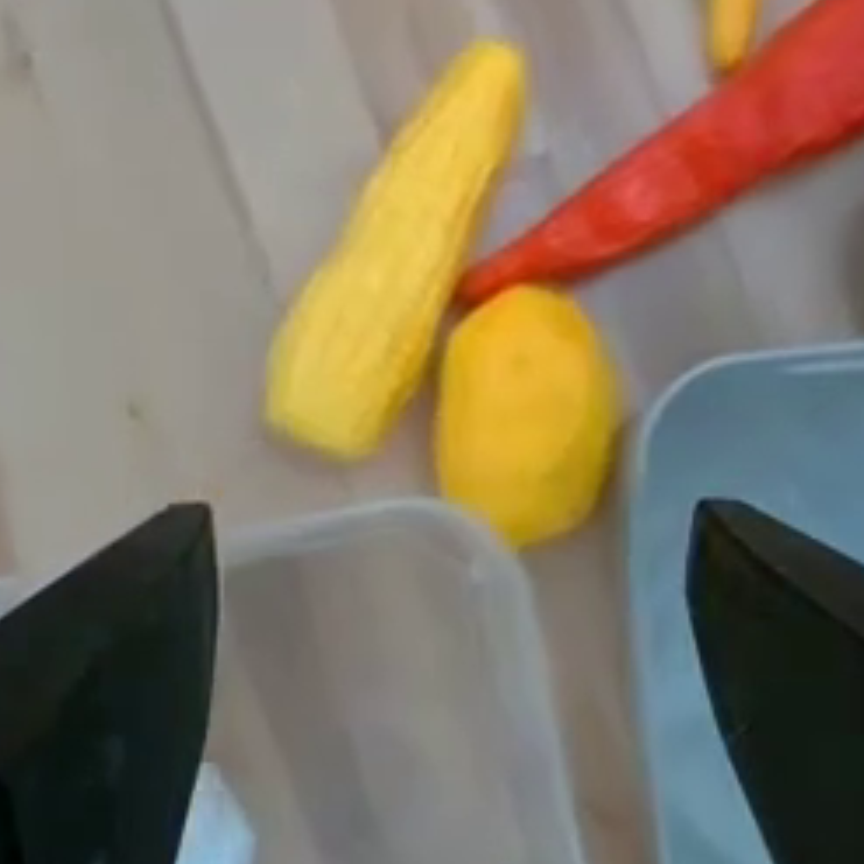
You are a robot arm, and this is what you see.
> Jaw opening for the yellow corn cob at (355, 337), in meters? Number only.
0.032
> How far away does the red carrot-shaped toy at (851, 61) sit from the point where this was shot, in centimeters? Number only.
28.6
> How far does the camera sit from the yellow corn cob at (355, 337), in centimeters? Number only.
28.7
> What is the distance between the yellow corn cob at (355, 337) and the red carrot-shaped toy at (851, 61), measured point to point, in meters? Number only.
0.145
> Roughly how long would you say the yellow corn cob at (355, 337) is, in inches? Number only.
4.8
